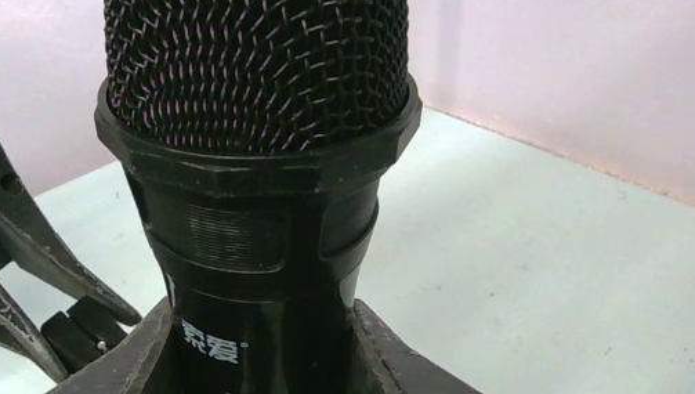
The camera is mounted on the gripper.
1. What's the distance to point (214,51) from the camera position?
7.6 cm
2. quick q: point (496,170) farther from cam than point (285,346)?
Yes
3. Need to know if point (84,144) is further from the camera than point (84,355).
Yes
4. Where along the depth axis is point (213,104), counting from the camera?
7.8 cm
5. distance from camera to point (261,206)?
8.3 cm
